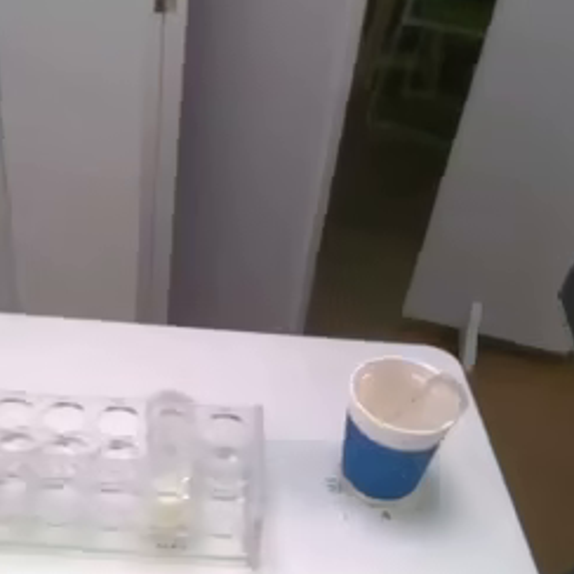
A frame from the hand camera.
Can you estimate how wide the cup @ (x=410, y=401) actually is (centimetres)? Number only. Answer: 6.4
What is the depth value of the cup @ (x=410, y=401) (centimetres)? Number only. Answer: 53.9
